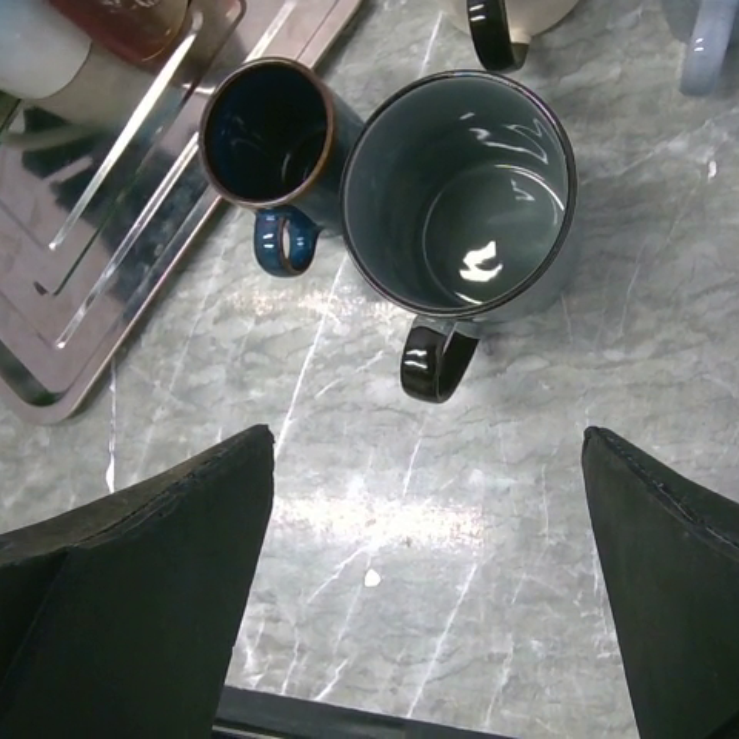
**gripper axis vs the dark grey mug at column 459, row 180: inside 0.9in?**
No.

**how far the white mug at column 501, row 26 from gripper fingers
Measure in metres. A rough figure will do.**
Approx. 0.17m.

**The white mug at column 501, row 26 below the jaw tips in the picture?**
No.

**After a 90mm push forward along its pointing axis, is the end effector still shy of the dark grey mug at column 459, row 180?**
Yes.

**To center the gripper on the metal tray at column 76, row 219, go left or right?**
Left.

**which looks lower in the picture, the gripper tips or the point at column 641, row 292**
The gripper tips.

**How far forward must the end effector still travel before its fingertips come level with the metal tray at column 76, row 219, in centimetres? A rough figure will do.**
Approx. 23cm.

